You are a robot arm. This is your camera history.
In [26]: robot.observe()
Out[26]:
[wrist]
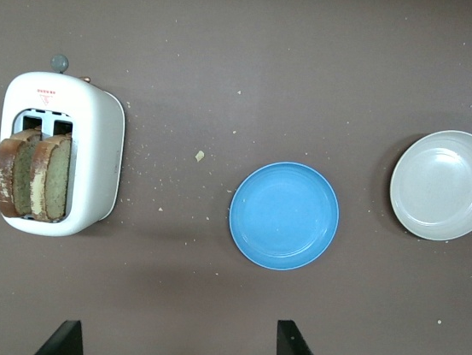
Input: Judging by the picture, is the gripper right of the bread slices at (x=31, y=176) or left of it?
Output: Right
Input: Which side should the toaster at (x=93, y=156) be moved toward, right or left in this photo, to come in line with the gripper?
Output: Right
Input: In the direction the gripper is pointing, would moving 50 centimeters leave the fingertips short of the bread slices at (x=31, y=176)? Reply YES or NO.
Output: NO
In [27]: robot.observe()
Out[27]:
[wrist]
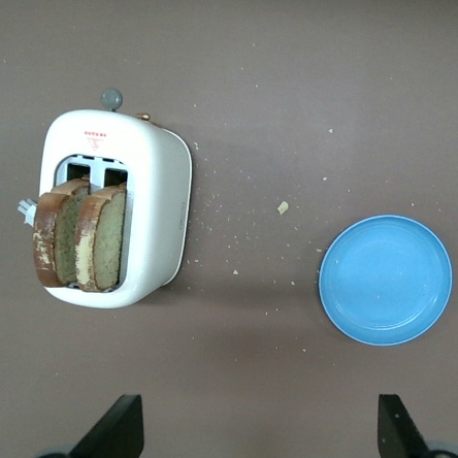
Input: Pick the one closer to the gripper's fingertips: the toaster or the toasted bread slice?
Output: The toasted bread slice
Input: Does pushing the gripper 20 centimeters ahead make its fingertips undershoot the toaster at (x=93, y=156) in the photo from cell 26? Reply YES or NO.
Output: YES
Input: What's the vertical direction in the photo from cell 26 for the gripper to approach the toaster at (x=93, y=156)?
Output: Up
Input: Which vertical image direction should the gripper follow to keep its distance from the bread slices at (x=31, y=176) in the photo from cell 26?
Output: Down
